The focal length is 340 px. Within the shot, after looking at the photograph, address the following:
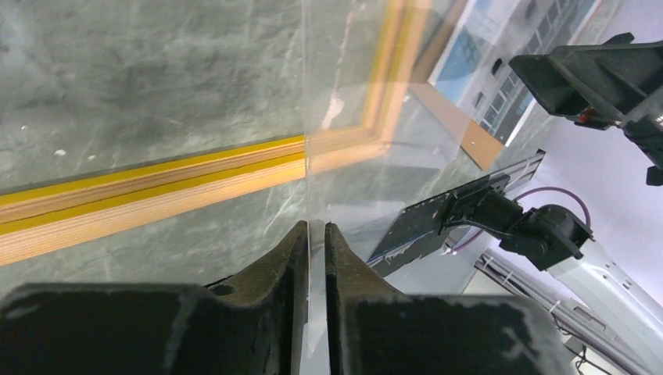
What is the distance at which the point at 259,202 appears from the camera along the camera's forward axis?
0.234m

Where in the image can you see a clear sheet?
(352,187)

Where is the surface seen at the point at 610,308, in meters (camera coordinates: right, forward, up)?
(0.353, 0.420, -0.149)

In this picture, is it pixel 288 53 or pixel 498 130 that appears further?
pixel 498 130

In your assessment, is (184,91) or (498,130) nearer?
(184,91)

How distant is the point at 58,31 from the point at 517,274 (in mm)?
914

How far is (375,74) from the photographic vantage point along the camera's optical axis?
23.9 centimetres

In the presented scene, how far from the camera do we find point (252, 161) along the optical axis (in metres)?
0.205

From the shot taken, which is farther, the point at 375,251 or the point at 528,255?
the point at 528,255

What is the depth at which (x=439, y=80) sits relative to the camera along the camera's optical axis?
0.956ft

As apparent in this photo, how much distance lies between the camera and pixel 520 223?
1.596 feet

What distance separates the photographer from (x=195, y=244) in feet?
0.707

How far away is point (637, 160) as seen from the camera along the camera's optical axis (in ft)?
1.994

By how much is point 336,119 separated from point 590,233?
1.388ft

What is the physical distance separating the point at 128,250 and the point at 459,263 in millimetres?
670

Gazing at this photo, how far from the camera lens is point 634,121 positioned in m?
0.283

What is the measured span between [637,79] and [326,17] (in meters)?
0.271

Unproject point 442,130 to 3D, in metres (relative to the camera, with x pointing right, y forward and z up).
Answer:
(0.116, 0.351, 0.062)
